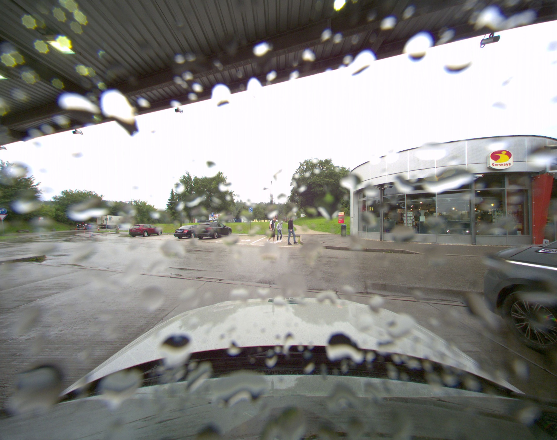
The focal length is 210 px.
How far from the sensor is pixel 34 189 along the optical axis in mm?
41675

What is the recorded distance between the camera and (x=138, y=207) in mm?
69640

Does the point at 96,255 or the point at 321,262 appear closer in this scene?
the point at 321,262

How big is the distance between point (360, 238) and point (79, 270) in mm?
15344

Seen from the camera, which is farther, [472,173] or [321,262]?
[472,173]

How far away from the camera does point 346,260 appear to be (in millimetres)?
7853

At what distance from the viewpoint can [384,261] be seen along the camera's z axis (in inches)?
300

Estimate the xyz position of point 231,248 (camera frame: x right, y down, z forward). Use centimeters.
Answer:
(-308, 174, 1260)

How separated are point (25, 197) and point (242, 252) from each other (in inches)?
2428

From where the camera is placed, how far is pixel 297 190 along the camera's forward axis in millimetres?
42574

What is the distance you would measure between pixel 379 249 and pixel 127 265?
34.4ft

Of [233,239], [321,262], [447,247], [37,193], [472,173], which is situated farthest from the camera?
[37,193]

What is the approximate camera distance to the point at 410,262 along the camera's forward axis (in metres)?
7.41

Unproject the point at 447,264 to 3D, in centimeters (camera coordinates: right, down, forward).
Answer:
(550, 151, 697)

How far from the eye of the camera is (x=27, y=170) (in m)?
41.8

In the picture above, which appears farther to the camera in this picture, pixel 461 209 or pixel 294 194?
pixel 294 194

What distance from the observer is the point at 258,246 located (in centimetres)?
1299

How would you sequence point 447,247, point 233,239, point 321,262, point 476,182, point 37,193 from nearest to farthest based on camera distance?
point 321,262, point 447,247, point 476,182, point 233,239, point 37,193

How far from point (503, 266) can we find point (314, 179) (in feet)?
127

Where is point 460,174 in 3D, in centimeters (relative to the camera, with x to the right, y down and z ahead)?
(955, -232, 1119)

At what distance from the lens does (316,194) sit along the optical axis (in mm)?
43994

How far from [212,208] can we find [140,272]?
54132 millimetres

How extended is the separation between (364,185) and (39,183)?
2405 inches
